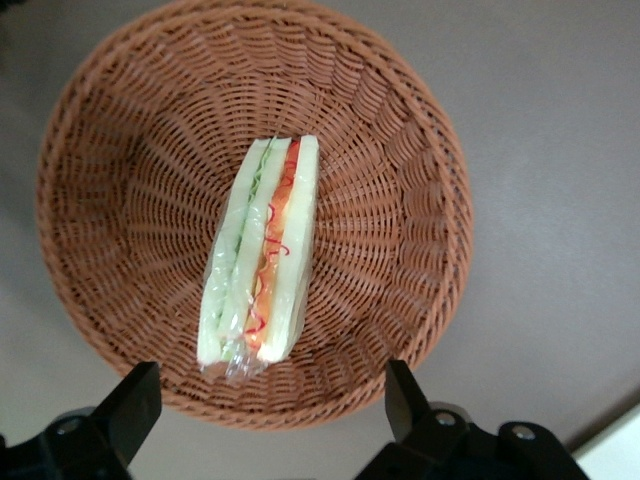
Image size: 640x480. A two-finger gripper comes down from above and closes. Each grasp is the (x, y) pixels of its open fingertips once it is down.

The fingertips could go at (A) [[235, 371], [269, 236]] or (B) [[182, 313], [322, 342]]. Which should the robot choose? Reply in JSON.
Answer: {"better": "B", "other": "slips"}

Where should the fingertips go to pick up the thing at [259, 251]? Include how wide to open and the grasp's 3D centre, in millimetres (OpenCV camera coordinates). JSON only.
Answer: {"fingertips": [[177, 296], [326, 319]], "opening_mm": 86, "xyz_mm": [-40, 35, 220]}

